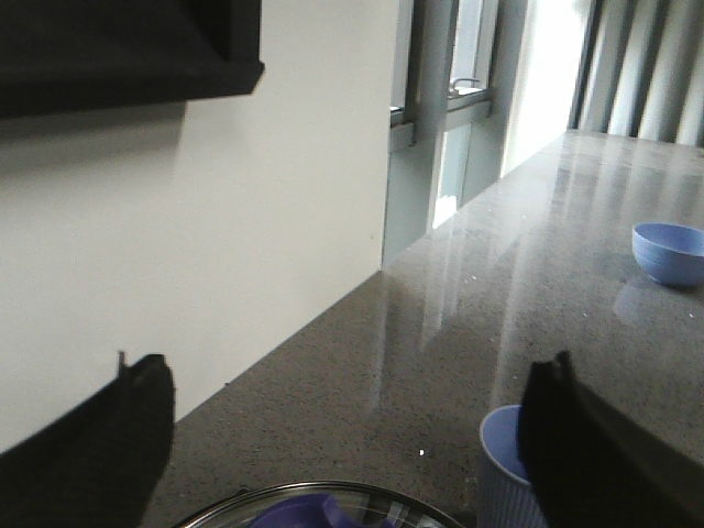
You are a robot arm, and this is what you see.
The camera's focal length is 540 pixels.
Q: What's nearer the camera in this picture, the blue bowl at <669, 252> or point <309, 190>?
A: point <309, 190>
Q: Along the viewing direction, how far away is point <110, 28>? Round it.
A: 0.31 m
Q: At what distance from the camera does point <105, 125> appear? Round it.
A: 0.37 m
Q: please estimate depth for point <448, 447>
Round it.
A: 0.52 m
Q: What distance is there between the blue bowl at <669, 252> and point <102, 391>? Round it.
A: 0.91 m
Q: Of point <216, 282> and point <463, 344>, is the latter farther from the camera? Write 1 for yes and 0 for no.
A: 1
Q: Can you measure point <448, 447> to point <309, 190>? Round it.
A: 0.31 m
